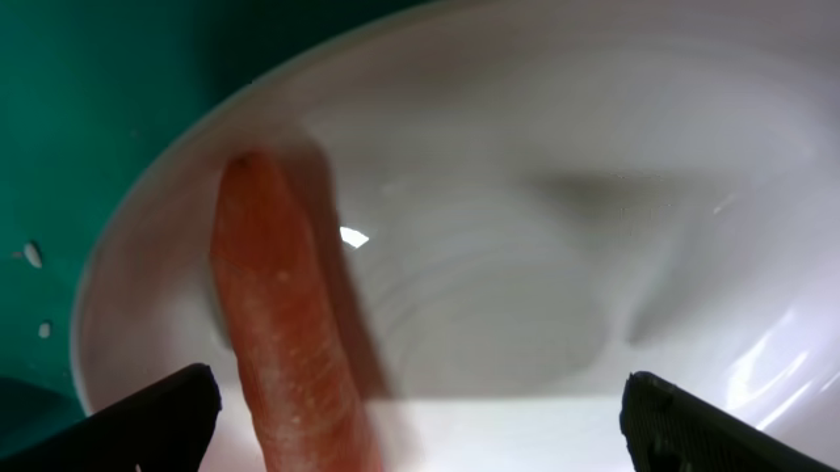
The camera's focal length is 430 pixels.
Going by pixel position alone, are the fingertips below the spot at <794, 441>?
No.
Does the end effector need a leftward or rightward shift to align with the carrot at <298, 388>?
Left for the carrot at <298, 388>.
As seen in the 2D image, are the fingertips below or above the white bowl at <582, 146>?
The fingertips appear below the white bowl at <582, 146> in the 2D image.
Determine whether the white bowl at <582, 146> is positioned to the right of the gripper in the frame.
Yes
